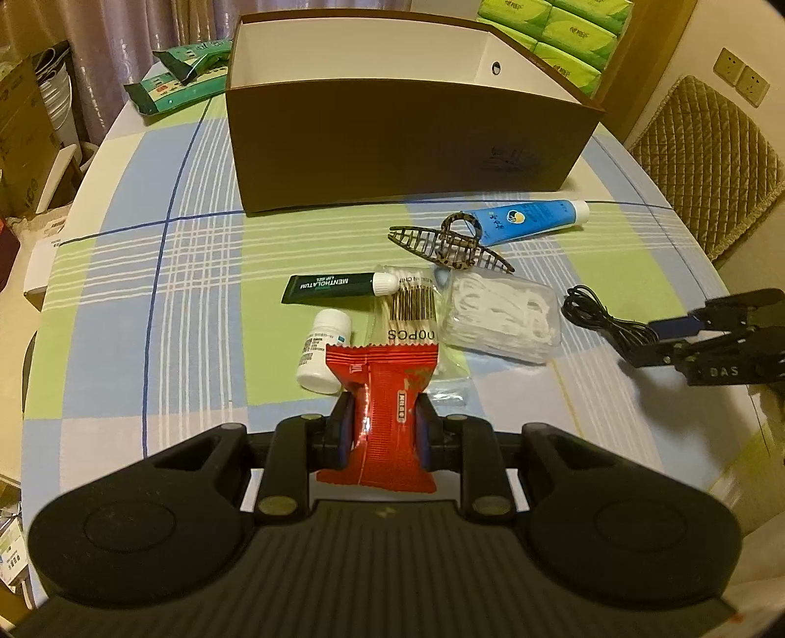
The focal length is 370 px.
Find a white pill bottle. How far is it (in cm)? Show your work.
Position in the image: (331, 329)
Endpoints: (316, 392), (332, 309)
Span in pixels = √((332 − 316)² + (392 − 309)²) = 85 px
Physical span ≈ 5.2 cm
Distance from the camera = focal length × physical span / span in pixels = 370 × 5.2 / 85 = 22.6 cm
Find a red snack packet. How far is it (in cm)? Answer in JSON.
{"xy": [385, 380], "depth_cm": 14.7}
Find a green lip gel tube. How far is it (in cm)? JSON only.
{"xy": [355, 284], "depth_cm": 23.9}
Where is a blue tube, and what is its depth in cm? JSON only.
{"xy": [513, 222], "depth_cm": 32.5}
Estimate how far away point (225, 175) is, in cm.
31.4
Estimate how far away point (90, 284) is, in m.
0.233
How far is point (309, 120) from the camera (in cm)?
22.9
